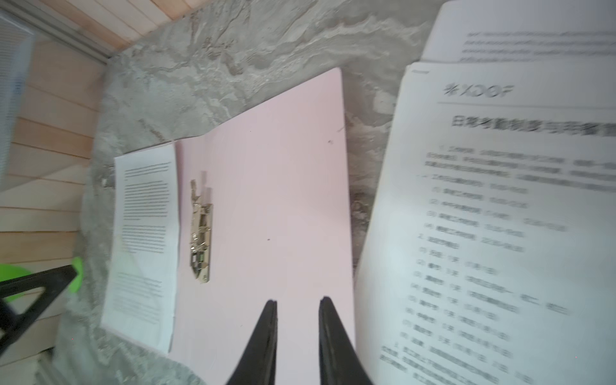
Q1. Dragging the metal clip seen at x=202, y=210 to the left in the image: away from the centre or toward the centre? Return JSON.
A1. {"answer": "away from the centre"}

Q2. As seen from the camera, a string stretched from the gripper to the metal clip seen at x=202, y=210 would run in which direction, left or right? Return JSON.
A2. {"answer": "left"}

